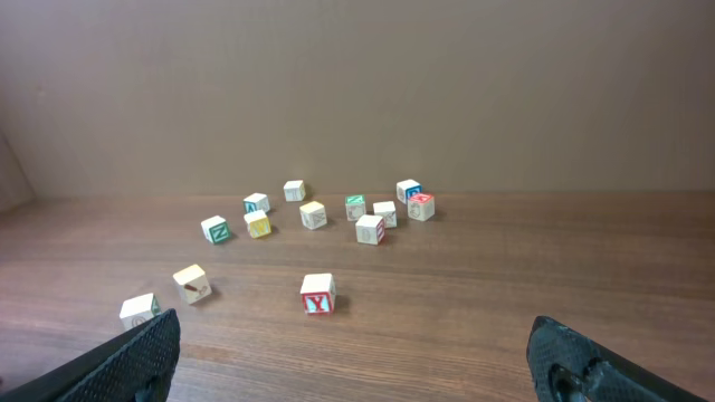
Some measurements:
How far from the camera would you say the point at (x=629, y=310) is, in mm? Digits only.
336

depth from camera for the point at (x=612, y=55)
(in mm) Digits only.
479

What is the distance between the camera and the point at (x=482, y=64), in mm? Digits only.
523

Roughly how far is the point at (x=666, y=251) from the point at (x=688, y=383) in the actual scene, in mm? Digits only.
193

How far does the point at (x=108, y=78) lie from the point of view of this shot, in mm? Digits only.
694

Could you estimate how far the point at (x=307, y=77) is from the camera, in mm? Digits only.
597

